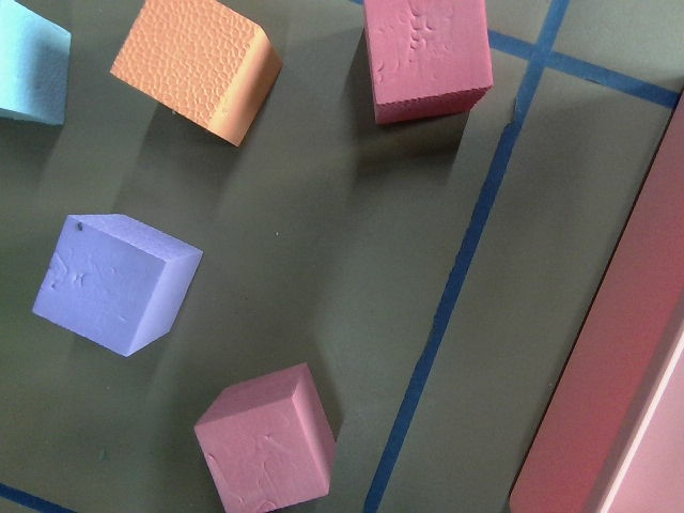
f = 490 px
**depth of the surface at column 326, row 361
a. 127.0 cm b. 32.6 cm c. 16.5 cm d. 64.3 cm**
b.

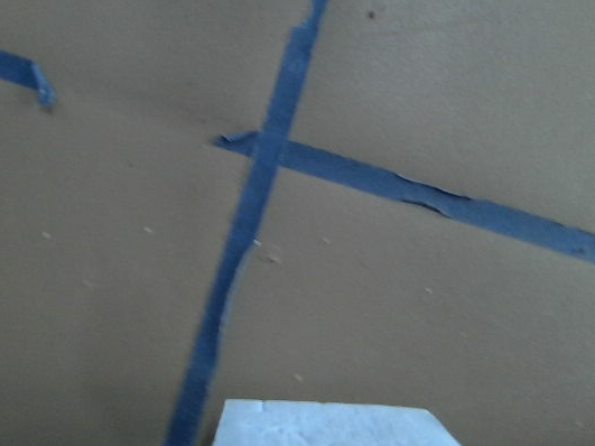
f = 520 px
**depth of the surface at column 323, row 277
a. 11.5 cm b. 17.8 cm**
b.

